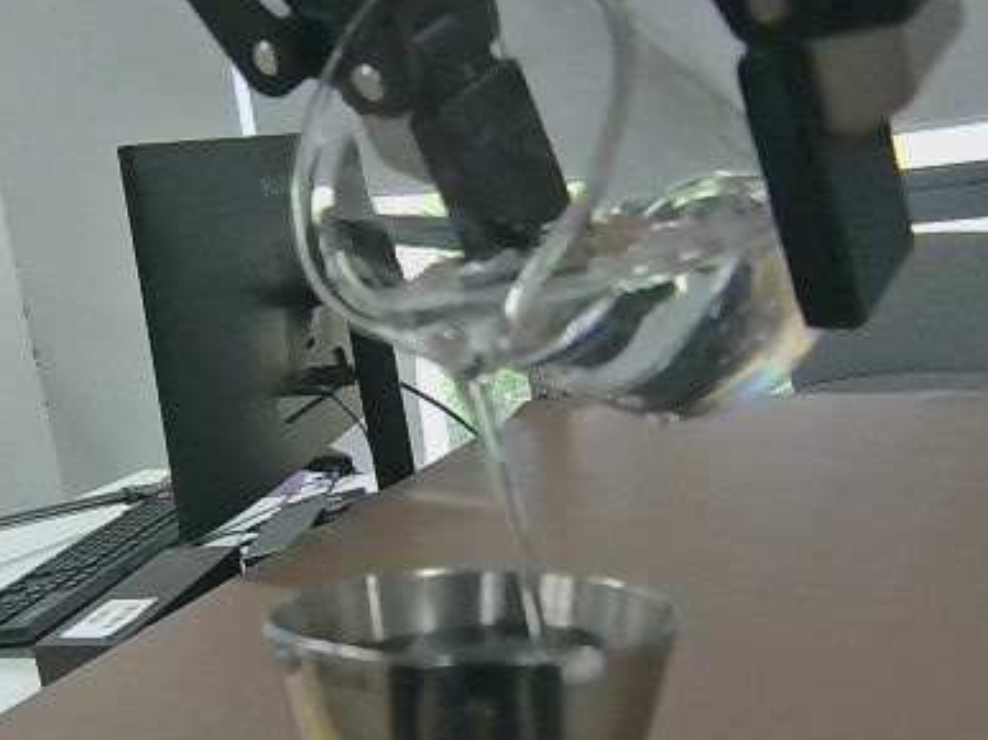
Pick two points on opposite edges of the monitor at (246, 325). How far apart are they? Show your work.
Real size ≈ 31.4 cm
Endpoints: (217, 141), (273, 489)
Apparent size = sqrt((273 - 217)^2 + (489 - 141)^2) = 352 px
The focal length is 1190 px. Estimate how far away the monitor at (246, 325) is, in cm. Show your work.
Depth = focal length * real size / apparent size = 1190 * 31.4 / 352 = 106.2 cm
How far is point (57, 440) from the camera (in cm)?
246.1
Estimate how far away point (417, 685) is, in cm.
11.3
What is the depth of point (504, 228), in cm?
14.6
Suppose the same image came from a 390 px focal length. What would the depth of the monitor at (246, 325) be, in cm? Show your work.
Depth = focal length * real size / apparent size = 390 * 31.4 / 352 = 34.8 cm
